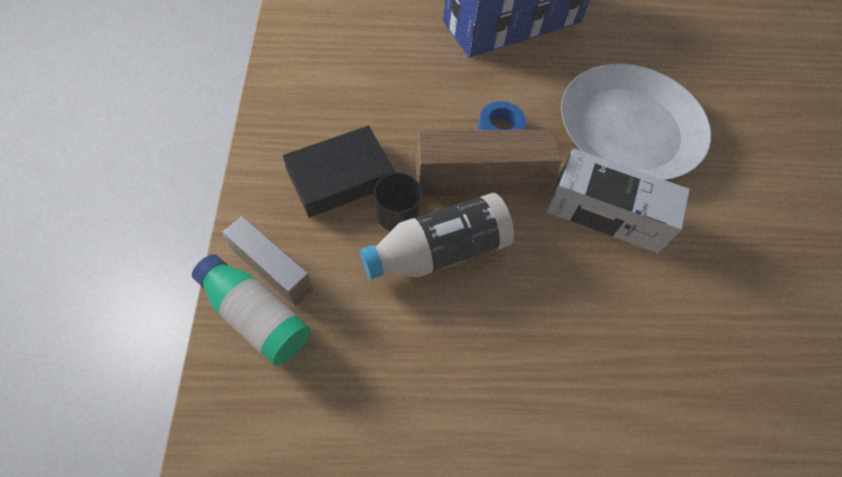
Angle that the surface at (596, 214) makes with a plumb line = 0 deg
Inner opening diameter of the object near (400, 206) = 4.4 centimetres
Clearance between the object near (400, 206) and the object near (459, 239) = 0.5 centimetres
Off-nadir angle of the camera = 28 deg
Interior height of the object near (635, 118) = 1.6 centimetres
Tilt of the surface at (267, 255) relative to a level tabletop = 0 deg
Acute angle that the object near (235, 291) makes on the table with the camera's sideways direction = 40 deg
